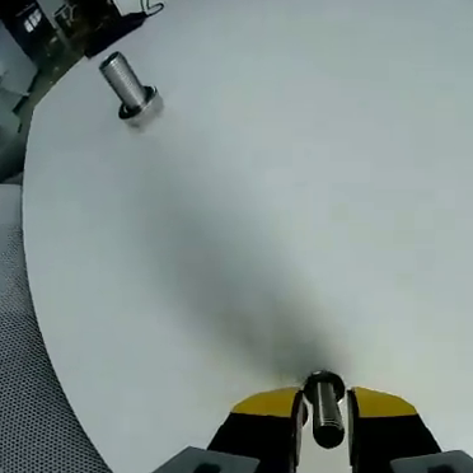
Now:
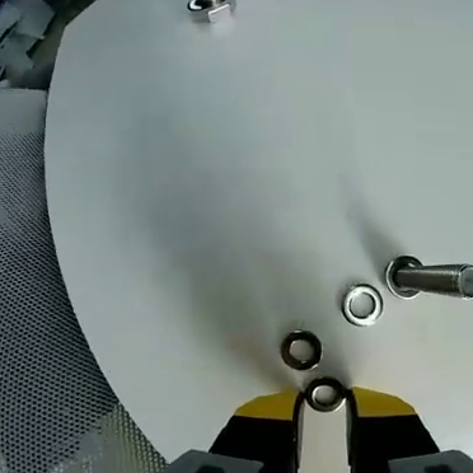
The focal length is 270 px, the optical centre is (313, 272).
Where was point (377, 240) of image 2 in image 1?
[301, 355]
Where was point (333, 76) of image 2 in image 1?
[253, 183]
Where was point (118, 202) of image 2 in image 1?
[89, 320]
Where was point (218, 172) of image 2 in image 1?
[160, 299]
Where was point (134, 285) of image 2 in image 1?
[112, 391]
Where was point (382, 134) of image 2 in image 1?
[300, 244]
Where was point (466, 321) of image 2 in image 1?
hidden
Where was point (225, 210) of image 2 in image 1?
[170, 334]
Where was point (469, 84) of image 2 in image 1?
[403, 152]
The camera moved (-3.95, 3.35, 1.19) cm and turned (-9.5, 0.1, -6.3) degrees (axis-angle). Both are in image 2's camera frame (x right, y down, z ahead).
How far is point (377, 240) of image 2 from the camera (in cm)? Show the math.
Match in image 1: (301, 355)
Lens distortion: small
Corrected for the turn = (301, 355) rotated by (9.5, -0.1, 6.3) degrees = (295, 306)
Disparity in x = 295 - 377 = -82 px
Pixels from centre = 295 - 313 = -18 px
Depth = (focal length * move right - pixels from centre * move ahead) / disparity = (270 * (-3.95) - (-18) * 1.19) / (-82) = (-1066.5 - (-21.42)) / (-82) = -1045.08 / (-82) = 12.7 cm
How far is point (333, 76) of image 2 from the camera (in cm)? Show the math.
Match in image 1: (253, 183)
Lens distortion: too large to triangulate
Depth by eye: about 12.4 cm
